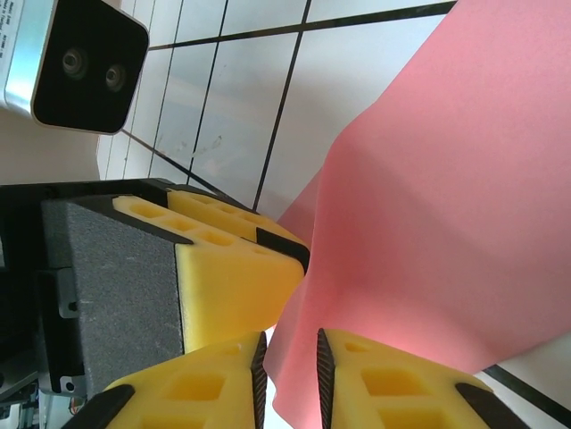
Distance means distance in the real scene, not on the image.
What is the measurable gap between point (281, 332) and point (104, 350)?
8.8cm

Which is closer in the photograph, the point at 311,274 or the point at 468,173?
the point at 468,173

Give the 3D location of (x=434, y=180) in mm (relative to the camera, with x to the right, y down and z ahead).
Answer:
(49, -12, 115)

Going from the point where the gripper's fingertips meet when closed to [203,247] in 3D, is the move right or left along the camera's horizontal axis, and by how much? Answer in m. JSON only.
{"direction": "left", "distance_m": 0.023}

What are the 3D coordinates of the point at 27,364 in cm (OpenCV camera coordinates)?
(-8.1, 4.6, 11.0)

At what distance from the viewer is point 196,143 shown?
10.50 inches

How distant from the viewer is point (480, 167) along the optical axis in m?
0.10

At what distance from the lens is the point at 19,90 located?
4.22 inches

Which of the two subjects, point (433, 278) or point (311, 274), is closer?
point (433, 278)

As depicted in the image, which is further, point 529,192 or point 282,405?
point 282,405

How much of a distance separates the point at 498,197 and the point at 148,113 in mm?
359

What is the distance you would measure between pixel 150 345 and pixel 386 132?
0.11 meters

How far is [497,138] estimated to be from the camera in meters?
0.10

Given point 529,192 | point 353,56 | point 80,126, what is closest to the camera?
point 529,192

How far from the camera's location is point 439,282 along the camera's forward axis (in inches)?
4.35

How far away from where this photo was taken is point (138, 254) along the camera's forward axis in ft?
0.30

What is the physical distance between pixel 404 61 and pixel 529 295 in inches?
3.45

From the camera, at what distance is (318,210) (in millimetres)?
157

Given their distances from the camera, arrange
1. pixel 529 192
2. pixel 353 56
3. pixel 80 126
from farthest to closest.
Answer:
pixel 353 56
pixel 80 126
pixel 529 192

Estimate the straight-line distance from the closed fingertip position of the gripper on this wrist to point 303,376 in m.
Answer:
0.07

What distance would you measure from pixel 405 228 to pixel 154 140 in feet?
0.96

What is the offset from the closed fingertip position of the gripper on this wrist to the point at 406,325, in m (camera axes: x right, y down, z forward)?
(0.039, 0.002, 0.025)

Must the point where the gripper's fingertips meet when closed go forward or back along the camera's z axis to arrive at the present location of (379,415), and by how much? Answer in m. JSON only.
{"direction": "back", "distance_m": 0.038}

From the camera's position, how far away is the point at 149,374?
6.8cm

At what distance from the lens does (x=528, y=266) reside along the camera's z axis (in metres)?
0.09

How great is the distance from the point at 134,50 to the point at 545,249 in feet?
0.49

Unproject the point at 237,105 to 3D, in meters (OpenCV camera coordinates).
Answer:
(-0.030, -0.071, 0.223)
